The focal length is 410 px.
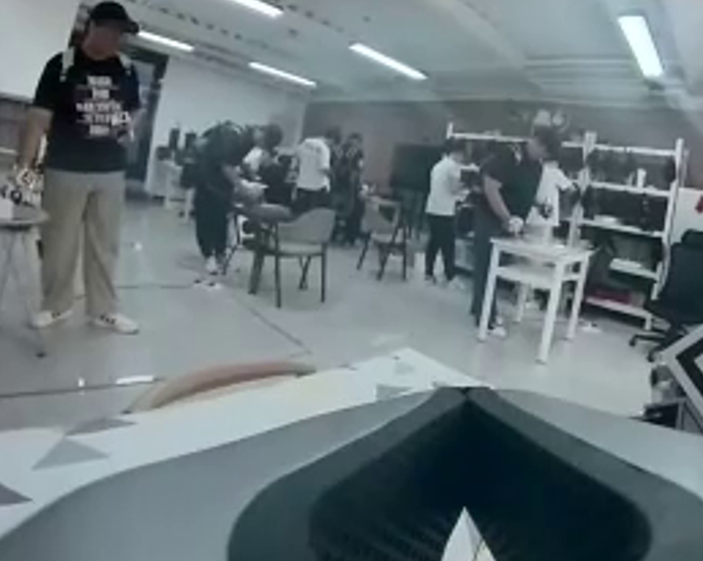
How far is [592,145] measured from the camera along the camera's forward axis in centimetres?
330.5

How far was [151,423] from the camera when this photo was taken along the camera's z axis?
44.9 centimetres

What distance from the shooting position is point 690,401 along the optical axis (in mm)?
195

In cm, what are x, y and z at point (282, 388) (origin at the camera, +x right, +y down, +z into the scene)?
(-9.0, 13.8, 54.9)

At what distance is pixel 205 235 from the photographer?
10.887 ft

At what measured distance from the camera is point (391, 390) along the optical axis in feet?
1.882

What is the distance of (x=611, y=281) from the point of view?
10.501ft

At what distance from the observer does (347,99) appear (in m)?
4.732

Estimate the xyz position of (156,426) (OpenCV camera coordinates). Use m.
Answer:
(-0.210, 0.160, 0.448)

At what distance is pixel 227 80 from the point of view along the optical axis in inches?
176.46

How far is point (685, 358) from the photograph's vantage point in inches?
8.09
